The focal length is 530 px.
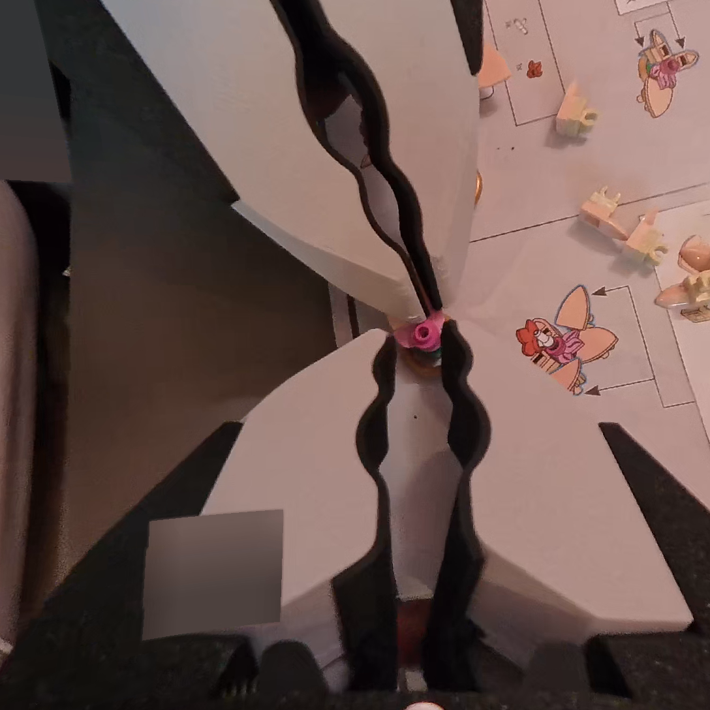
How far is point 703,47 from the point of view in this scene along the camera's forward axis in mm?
153

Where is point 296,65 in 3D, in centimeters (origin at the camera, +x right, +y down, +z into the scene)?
(-1.1, -5.8, 11.0)

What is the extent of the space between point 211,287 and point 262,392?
0.139 feet

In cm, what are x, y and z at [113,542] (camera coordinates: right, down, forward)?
(-3.3, 2.6, 7.7)

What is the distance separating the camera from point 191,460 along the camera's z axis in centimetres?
8.9

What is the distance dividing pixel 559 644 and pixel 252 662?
0.119 feet

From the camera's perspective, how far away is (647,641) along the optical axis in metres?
0.056

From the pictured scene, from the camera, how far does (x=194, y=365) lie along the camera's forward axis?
0.599ft

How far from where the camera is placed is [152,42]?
0.106 meters

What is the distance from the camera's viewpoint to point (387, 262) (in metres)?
0.128

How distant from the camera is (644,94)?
155mm

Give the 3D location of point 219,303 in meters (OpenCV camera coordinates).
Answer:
(-0.044, -0.017, 0.185)

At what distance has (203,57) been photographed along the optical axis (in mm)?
108

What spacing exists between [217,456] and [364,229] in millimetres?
62

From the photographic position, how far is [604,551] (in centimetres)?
6.7
